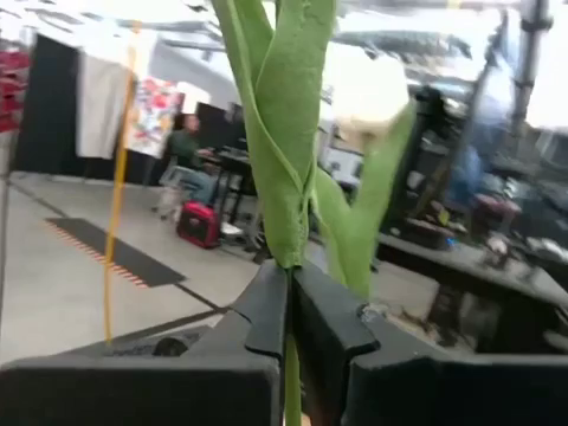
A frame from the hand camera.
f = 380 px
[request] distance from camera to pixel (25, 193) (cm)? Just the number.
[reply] 402.5
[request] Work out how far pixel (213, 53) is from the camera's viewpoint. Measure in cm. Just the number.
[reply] 545.4
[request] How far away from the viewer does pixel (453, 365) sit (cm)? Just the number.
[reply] 3.7
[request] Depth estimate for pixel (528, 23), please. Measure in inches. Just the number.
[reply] 102.2
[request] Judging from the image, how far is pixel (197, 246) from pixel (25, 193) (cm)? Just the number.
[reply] 203.0
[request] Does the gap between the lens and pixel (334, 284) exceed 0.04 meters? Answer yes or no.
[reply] Yes.
